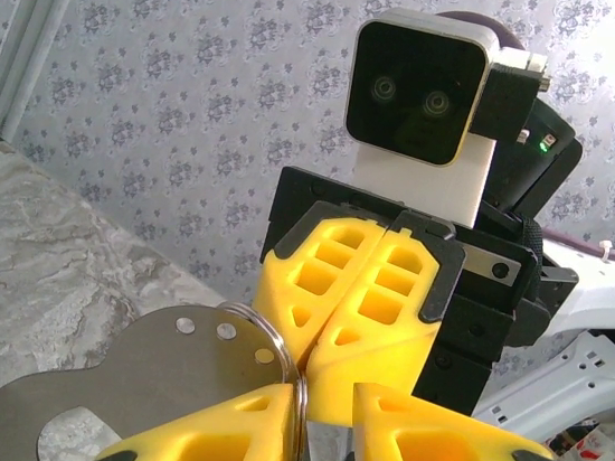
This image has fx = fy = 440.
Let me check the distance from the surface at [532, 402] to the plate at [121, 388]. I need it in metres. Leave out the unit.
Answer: 0.41
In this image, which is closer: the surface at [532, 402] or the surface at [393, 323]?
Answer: surface at [393, 323]
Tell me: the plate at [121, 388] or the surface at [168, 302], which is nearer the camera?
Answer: plate at [121, 388]
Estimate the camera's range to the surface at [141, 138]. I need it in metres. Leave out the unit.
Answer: 0.73
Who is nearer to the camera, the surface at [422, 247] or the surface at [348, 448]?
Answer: surface at [422, 247]
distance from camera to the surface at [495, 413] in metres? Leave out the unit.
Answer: 0.42
